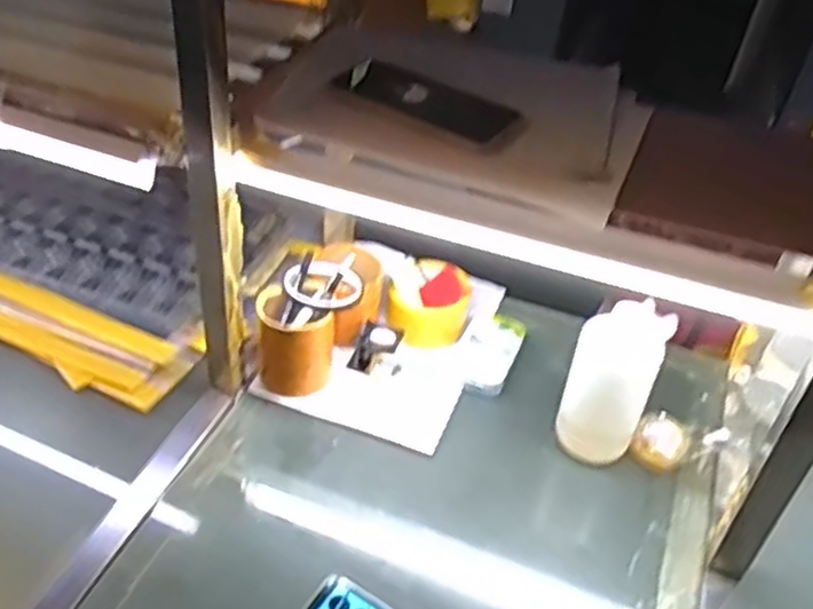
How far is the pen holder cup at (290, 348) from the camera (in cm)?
85.2
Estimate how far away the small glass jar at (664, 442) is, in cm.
78.7
